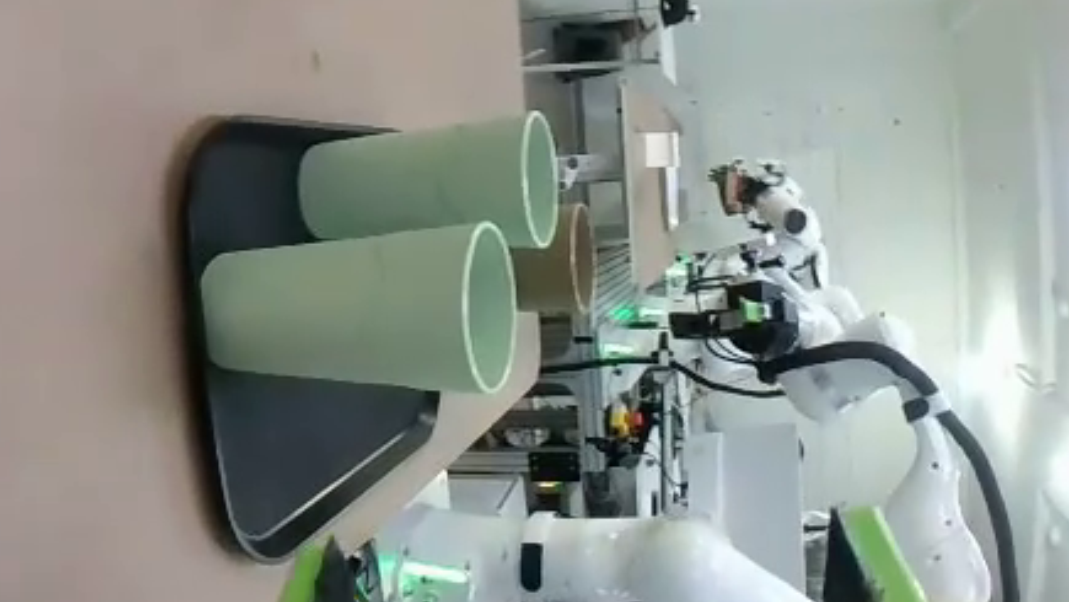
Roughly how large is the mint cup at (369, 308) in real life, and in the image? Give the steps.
True size ~ 17.0 cm
Endpoints: (202, 308), (514, 308)
Size in the image = 514 - 202 = 312 px
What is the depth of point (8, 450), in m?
0.300
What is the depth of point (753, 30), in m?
5.049
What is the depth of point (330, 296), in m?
0.421
